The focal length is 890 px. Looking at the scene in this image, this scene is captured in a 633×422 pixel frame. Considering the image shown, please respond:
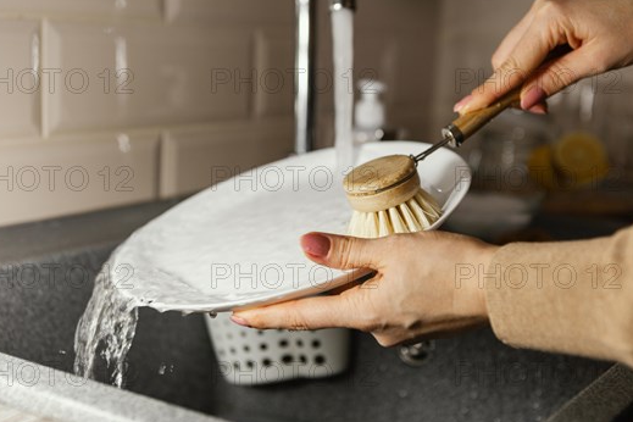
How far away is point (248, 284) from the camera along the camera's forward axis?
607 mm

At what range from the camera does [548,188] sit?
4.39ft

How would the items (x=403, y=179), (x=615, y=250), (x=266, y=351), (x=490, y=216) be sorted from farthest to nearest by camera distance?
(x=490, y=216)
(x=266, y=351)
(x=403, y=179)
(x=615, y=250)

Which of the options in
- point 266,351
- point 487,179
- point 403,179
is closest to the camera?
point 403,179

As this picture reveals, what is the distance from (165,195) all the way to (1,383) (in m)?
0.47

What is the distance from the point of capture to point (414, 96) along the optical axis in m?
1.54

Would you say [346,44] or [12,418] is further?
[346,44]

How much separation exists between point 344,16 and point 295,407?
393mm

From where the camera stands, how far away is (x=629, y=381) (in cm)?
54

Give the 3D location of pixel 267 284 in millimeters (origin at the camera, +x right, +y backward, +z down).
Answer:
(-33, -605, 50)

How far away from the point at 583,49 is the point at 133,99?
1.50 ft

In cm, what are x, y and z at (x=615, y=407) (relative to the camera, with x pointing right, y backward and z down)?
(17, -50, 11)

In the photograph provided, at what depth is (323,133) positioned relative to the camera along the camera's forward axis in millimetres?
1235

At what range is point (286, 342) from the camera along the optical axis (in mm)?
881

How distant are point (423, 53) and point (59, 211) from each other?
2.82 ft

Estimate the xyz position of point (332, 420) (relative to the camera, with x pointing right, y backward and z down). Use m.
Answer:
(0.02, -0.90, 0.21)

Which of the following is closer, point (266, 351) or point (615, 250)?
point (615, 250)

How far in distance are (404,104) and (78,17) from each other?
29.7 inches

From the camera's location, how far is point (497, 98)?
2.34 ft

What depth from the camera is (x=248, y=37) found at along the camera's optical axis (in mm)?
1078

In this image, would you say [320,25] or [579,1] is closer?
[579,1]

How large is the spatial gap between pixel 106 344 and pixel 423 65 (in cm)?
97

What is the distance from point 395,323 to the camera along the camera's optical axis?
1.80 ft
